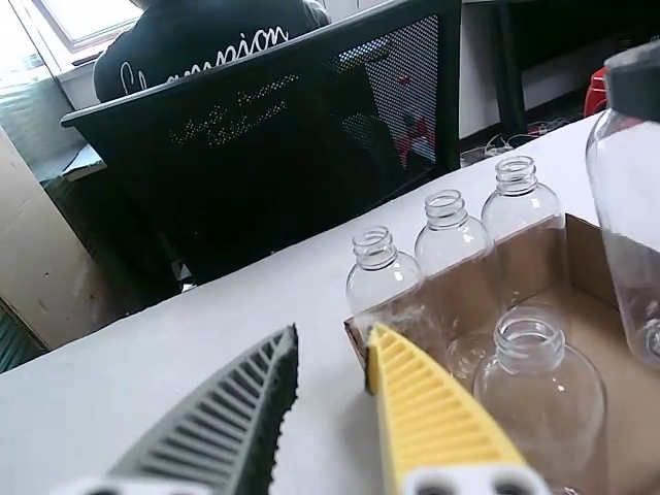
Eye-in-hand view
pixel 213,262 camera range (m): 0.687
3D dist pixel 539,427 to pixel 297,87 (m): 0.437
measured depth of pixel 297,87 (m): 0.506
pixel 55,209 compared to pixel 592,243, nearer: pixel 592,243
Euclidean pixel 526,271–pixel 592,243 (m): 0.044
